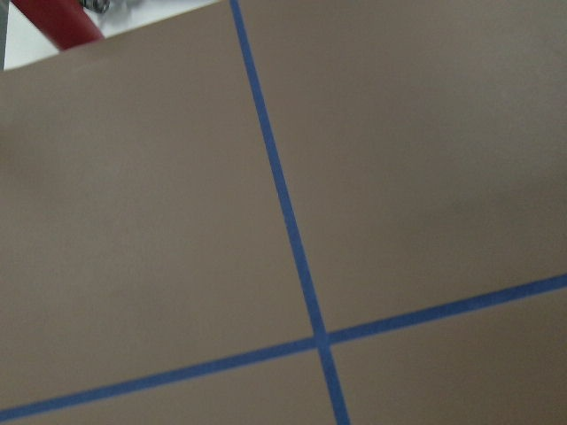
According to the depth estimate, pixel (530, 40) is 35.4 centimeters from the camera.
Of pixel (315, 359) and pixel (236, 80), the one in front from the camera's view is pixel (315, 359).
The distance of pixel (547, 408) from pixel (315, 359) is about 16.1 centimeters.
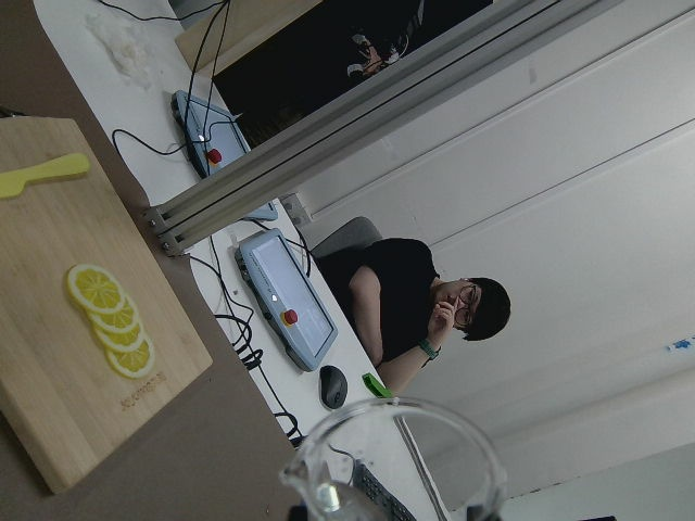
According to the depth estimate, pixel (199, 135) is 103.2 centimeters from the camera.
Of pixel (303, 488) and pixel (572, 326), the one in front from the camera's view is pixel (303, 488).
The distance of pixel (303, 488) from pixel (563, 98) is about 241.4 centimeters.
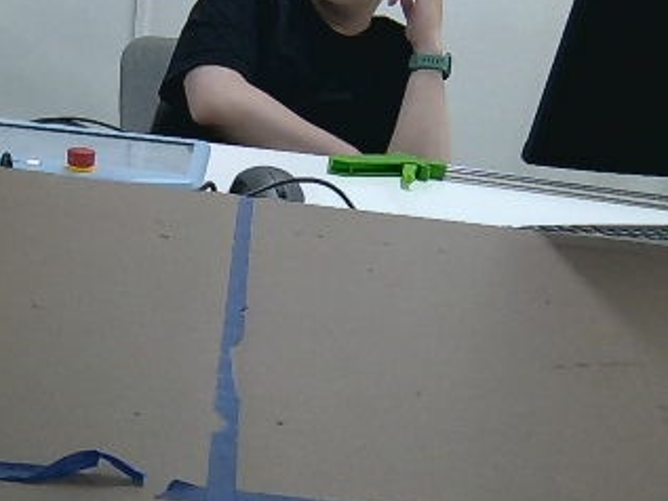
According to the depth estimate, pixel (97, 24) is 248.3 centimeters from the camera.
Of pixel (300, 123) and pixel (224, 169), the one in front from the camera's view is pixel (224, 169).
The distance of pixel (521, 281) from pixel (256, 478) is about 30.8 centimeters.
